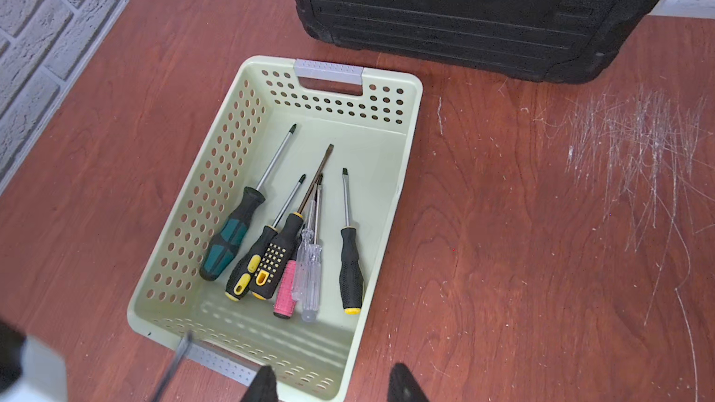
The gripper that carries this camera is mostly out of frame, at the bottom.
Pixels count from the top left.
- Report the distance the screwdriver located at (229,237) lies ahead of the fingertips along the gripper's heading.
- 23.9 centimetres
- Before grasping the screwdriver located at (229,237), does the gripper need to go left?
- yes
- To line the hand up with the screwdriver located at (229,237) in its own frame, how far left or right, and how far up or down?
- left 12.4 centimetres, down 10.1 centimetres
